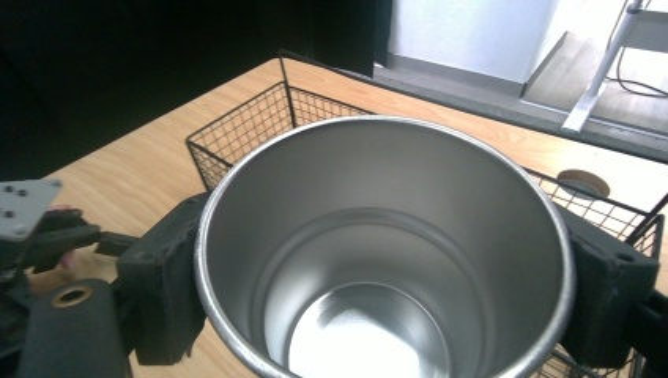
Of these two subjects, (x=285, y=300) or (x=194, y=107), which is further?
(x=194, y=107)

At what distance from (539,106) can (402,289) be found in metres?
1.867

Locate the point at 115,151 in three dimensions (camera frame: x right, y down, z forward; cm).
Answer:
(-30.6, -5.1, 47.8)

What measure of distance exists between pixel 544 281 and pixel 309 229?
2.67 inches

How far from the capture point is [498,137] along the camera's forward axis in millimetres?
440

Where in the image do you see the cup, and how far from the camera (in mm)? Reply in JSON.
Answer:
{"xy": [378, 260], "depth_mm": 126}

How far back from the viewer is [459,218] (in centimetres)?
10.0

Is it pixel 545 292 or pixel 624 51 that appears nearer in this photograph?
pixel 545 292

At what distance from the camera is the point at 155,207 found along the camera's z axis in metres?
0.391

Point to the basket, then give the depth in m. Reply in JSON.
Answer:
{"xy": [260, 125], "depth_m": 0.498}

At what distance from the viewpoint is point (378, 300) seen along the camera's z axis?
0.404 feet

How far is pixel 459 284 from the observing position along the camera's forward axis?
0.104 metres

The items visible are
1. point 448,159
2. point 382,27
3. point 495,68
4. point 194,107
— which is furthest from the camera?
point 382,27

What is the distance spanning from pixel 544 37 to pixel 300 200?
188.0 cm

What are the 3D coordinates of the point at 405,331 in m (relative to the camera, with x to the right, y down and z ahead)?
(0.024, 0.047, 0.112)

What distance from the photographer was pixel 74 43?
96.8cm

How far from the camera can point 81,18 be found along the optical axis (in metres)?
0.957

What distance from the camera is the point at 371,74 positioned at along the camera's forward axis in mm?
1524

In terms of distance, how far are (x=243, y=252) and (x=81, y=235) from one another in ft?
0.944
